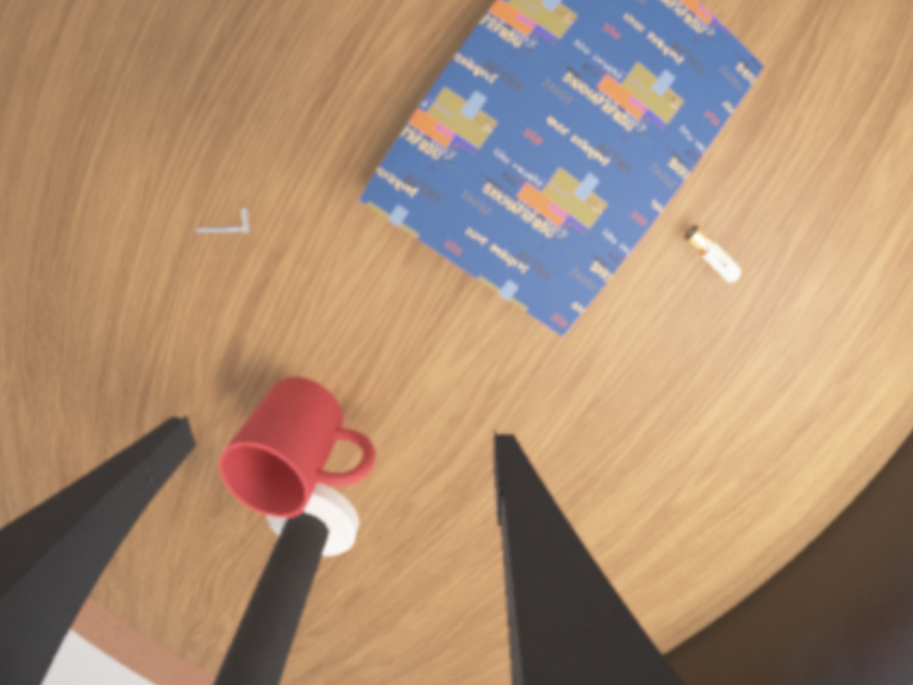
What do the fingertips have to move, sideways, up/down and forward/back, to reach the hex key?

0.141 m left, 0.028 m up, 0.213 m forward

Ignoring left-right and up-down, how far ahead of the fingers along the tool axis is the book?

0.173 m

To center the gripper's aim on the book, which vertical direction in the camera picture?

up

